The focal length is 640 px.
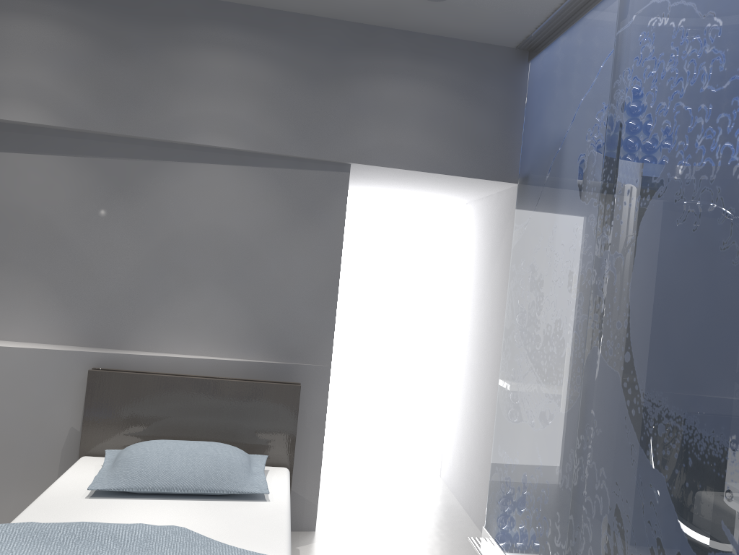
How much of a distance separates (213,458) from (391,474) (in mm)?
2130

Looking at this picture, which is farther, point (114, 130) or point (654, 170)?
point (114, 130)

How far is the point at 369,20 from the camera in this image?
3386mm

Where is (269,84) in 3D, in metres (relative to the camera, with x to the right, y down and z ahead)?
(-0.52, -1.01, 3.36)

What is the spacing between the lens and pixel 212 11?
130 inches

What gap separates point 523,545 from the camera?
3.02m

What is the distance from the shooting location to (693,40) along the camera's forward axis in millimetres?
2030

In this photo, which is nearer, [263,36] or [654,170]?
[654,170]

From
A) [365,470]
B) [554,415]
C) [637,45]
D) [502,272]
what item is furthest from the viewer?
[365,470]

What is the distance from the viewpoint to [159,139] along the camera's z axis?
330 cm

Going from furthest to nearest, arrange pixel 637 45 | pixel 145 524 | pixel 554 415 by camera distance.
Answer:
pixel 554 415 → pixel 637 45 → pixel 145 524

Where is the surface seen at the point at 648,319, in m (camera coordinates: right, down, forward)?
(0.93, 0.14, 2.13)

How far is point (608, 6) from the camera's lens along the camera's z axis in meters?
2.69

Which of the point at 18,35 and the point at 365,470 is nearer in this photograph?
the point at 18,35

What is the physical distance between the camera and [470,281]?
4384mm

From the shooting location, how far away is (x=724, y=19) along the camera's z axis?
1887 mm

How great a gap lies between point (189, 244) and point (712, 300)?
97.6 inches

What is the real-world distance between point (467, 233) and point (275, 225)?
5.45 feet

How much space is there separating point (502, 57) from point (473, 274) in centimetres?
142

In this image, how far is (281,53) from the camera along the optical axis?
3.37m

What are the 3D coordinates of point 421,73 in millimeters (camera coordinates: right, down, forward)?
(281, -1112, 3490)

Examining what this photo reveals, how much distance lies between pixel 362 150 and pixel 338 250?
0.55 metres

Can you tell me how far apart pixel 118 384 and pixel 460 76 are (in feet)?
7.87
